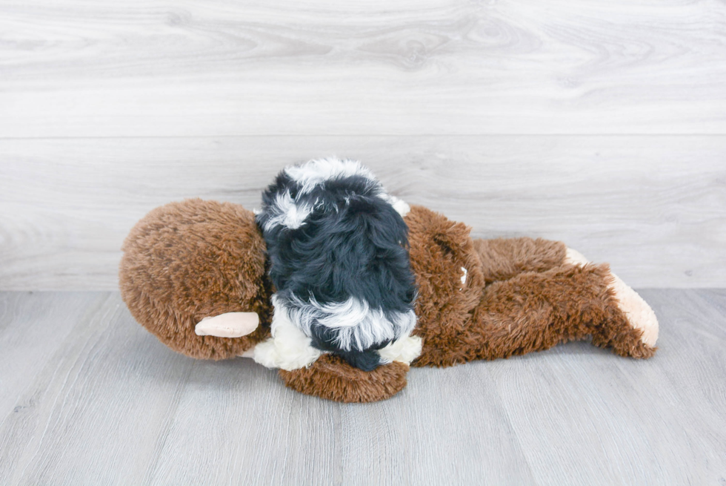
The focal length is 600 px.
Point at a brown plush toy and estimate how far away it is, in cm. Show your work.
Pixel: (453, 300)
Opposite edges: (123, 281), (653, 314)
Apparent span = √((653 − 123)² + (314 − 281)²) = 531 px
Physical span ≈ 61.5 cm
Distance = focal length × physical span / apparent span = 600 × 61.5 / 531 = 69.5 cm
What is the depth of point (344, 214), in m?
0.613
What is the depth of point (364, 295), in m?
0.598
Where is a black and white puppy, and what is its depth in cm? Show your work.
Pixel: (335, 267)
Opposite edges: (325, 159), (346, 360)
Apparent span = √((346 − 325)² + (360 − 159)²) = 202 px
Physical span ≈ 20.7 cm
Distance = focal length × physical span / apparent span = 600 × 20.7 / 202 = 61.5 cm
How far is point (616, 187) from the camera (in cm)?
83.9
